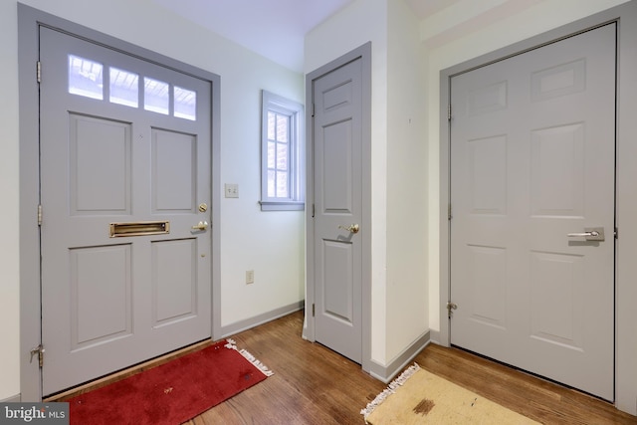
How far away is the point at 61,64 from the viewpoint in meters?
1.55

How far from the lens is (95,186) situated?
1.68 metres

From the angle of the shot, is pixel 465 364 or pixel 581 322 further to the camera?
pixel 465 364

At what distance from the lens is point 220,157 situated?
2.20 metres

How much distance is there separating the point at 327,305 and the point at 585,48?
7.36ft

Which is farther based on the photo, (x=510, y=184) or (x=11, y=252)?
(x=510, y=184)

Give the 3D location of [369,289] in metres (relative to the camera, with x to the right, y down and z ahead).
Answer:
(0.34, 0.51, 1.78)

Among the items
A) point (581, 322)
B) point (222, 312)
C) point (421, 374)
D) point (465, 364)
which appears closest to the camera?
point (421, 374)

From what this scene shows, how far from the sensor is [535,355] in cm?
171

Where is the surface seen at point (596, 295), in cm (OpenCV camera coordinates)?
(156, 46, 152)

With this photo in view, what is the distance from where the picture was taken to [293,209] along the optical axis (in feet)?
9.16

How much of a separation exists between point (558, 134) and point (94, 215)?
2876 mm

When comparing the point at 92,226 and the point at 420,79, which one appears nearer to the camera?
the point at 92,226

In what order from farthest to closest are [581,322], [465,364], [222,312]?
[222,312] > [465,364] > [581,322]

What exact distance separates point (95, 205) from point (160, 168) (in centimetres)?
45

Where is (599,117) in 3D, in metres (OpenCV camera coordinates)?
(1.55, -0.52, 1.49)

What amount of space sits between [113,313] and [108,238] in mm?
486

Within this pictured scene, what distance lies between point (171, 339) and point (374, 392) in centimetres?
147

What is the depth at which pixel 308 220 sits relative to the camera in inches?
86.3

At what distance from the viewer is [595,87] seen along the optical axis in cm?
151

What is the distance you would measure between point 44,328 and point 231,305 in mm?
1121

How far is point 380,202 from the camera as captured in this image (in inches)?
68.1

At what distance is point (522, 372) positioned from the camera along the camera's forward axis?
1.76 metres
